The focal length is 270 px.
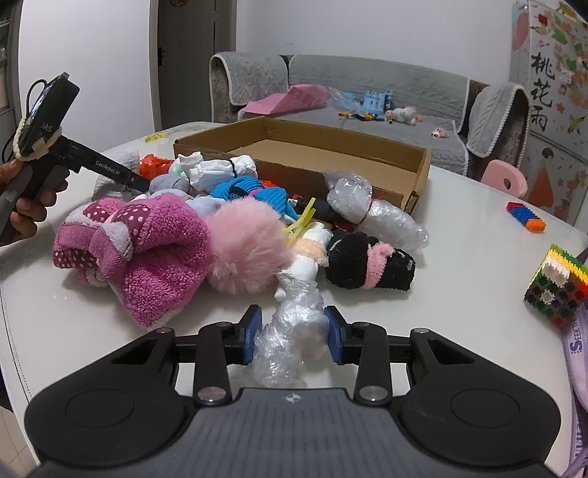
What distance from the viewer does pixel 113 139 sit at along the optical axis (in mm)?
1221

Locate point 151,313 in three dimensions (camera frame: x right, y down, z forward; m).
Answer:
(-0.078, 0.034, 0.132)

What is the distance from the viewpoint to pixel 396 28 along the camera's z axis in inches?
46.26

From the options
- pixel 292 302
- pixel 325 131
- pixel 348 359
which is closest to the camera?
pixel 348 359

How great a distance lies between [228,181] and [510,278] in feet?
0.94

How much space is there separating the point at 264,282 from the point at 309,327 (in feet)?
0.20

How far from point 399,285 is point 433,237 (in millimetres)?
110

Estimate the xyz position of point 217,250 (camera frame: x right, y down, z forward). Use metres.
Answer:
(-0.045, 0.000, 0.155)

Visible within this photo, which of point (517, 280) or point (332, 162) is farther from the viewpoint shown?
point (332, 162)

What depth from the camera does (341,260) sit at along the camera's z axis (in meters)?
0.17

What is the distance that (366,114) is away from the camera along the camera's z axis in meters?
1.20

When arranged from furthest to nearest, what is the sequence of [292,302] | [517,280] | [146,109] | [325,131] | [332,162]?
1. [146,109]
2. [325,131]
3. [332,162]
4. [517,280]
5. [292,302]

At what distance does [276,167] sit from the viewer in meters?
0.25

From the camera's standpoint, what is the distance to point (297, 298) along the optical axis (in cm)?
12.8

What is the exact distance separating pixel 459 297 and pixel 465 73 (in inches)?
66.83

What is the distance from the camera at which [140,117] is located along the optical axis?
131.6cm

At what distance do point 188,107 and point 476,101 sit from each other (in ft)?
7.26

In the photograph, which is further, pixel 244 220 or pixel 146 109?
pixel 146 109

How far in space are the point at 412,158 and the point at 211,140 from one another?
319 millimetres

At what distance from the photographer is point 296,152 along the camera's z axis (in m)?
0.44

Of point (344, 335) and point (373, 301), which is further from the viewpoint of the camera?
point (373, 301)

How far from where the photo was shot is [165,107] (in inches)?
85.31

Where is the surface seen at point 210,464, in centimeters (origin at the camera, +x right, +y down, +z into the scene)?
(-1.5, 3.7, 3.5)
